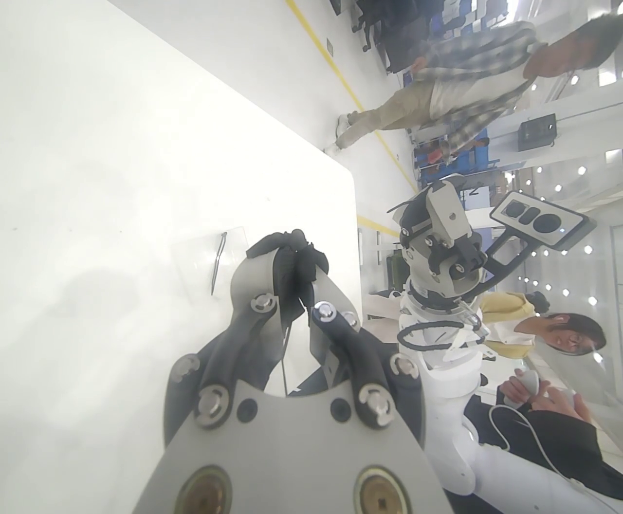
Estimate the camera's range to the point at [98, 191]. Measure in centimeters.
23.5 centimeters
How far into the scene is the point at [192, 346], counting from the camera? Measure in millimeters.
308 millimeters
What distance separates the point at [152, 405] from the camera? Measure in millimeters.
264 millimeters
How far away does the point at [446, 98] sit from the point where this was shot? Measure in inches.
60.6 inches
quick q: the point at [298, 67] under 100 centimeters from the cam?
nope
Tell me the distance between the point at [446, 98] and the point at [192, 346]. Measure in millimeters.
2119 millimeters
